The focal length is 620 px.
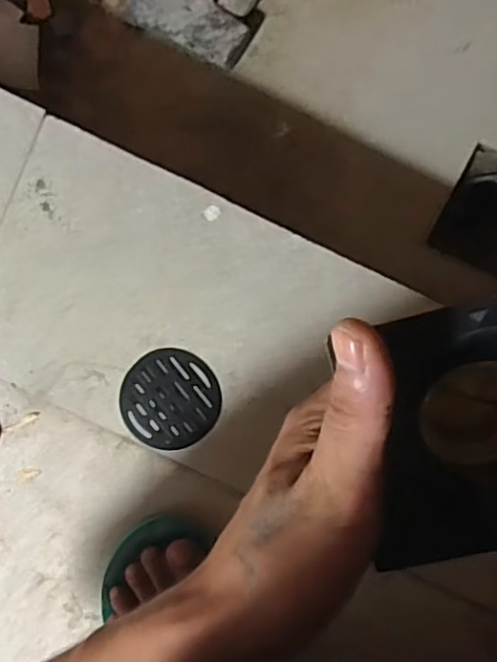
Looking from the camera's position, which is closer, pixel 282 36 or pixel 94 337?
pixel 94 337

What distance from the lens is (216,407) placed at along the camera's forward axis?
1.564ft

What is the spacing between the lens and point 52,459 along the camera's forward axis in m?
0.472

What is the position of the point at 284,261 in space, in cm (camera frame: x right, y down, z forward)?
(2.3, -4.9, 47.5)

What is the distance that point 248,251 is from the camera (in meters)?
0.476

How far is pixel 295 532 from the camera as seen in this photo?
7.89 inches

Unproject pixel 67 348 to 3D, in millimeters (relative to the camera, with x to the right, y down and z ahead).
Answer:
(-142, 15, 467)

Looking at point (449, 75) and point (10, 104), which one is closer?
point (10, 104)

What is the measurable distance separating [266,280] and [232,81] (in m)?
0.220

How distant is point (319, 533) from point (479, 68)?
0.537 m

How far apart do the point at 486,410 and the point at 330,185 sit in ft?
1.290

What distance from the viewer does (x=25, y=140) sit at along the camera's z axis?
0.460 meters

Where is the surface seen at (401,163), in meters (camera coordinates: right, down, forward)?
(0.134, -0.147, 0.603)

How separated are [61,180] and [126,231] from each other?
0.204 feet

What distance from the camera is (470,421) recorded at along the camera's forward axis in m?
0.247

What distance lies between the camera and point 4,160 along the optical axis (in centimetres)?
45.8

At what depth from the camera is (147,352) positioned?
1.551 feet

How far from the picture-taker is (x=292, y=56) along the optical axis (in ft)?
1.956

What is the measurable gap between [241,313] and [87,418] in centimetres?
14.5

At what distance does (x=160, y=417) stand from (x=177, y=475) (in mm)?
48

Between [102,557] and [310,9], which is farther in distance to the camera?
[310,9]
